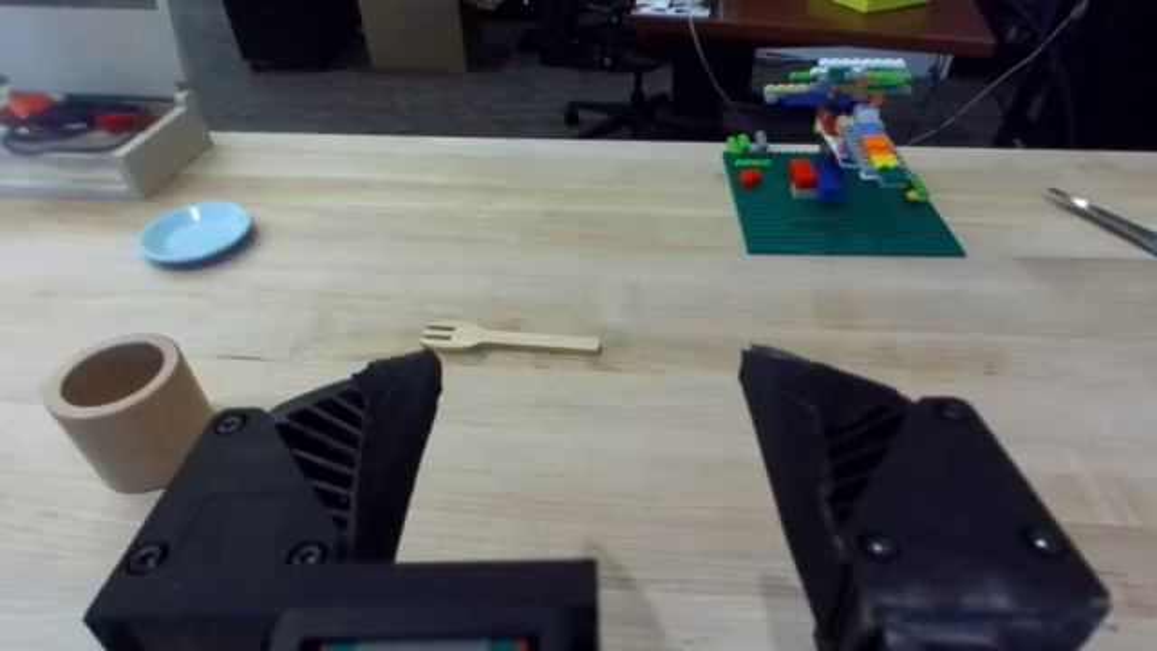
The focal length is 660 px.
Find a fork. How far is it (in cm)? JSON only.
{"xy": [508, 339], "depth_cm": 41.8}
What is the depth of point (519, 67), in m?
2.903
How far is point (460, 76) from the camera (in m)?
2.831
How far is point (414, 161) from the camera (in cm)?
60.9
